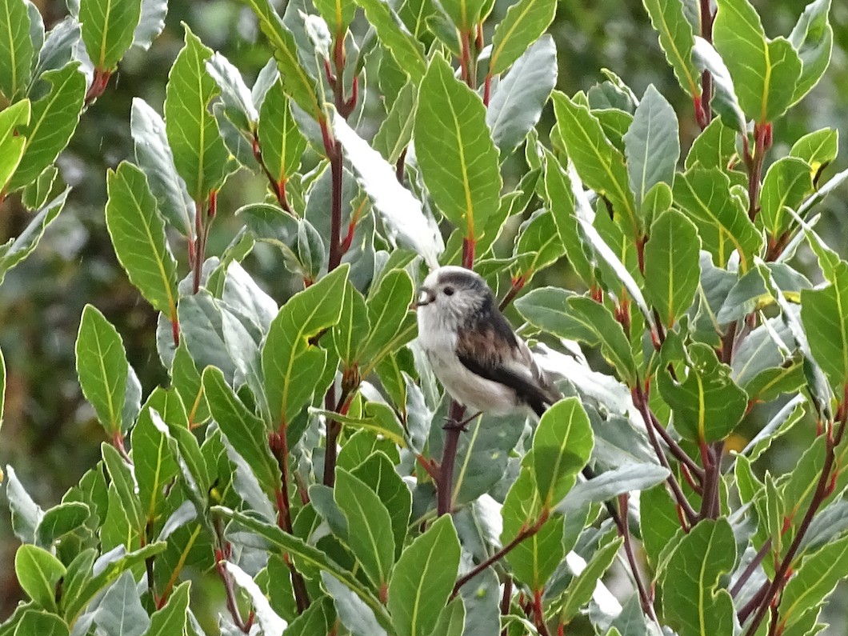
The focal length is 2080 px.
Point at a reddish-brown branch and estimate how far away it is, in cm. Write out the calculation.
Position in the image: (501, 553)
Edges: (450, 598), (549, 514)
Span in pixels = √((549 - 450)² + (598 - 514)²) = 130 px
Real span ≈ 4.0 cm
Depth = focal length × real span / span in pixels = 2080 × 4.0 / 130 = 64.0 cm
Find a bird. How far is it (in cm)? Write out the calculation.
Position in the image: (477, 348)
Edges: (427, 275), (534, 415)
Span in pixels = √((534 - 427)² + (415 - 275)²) = 176 px
Real span ≈ 7.1 cm
Depth = focal length × real span / span in pixels = 2080 × 7.1 / 176 = 83.9 cm
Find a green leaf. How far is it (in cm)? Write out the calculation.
Position in the image: (456, 152)
Edges: (435, 58), (477, 238)
Span in pixels = √((477 - 435)² + (238 - 58)²) = 185 px
Real span ≈ 5.8 cm
Depth = focal length × real span / span in pixels = 2080 × 5.8 / 185 = 65.2 cm
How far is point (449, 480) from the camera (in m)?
0.66
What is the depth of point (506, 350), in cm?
87.3
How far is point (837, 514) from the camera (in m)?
0.65
